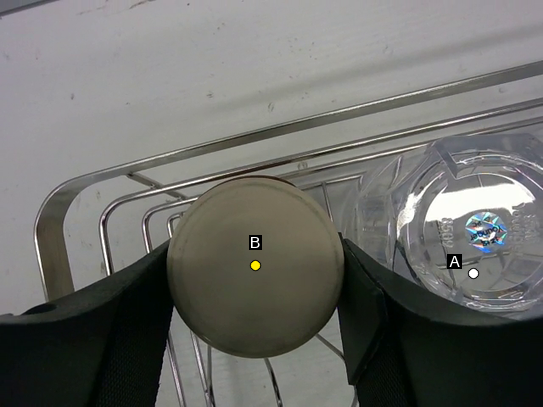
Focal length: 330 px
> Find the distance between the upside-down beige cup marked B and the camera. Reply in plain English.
It's 11.1 centimeters away.
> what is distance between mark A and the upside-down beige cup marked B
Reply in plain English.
Estimated: 7.0 centimeters.
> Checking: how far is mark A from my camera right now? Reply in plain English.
Its depth is about 10.5 centimeters.
